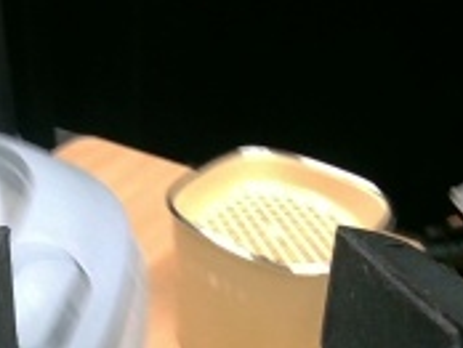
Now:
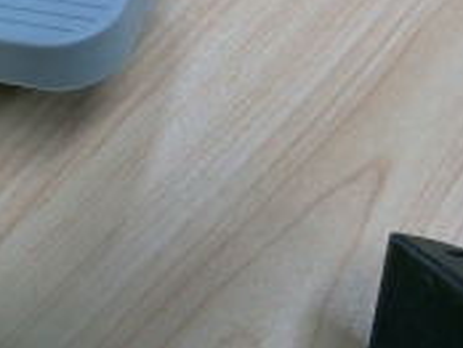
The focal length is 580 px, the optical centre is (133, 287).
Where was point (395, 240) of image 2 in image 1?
on the gripper
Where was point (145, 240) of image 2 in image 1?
out of view
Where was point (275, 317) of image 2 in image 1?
out of view
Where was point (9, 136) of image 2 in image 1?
out of view
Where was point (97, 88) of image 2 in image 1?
out of view
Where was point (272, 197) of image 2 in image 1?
out of view
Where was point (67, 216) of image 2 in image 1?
out of view
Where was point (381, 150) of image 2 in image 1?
out of view
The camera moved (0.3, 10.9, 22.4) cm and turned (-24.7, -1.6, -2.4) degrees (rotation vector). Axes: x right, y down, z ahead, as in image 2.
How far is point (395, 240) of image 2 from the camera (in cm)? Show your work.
In image 1: it moves with the camera, so can't triangulate
Depth by eye ~ 8.5 cm
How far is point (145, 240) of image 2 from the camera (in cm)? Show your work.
In image 1: out of view, so can't triangulate
Depth by eye ~ 11.3 cm
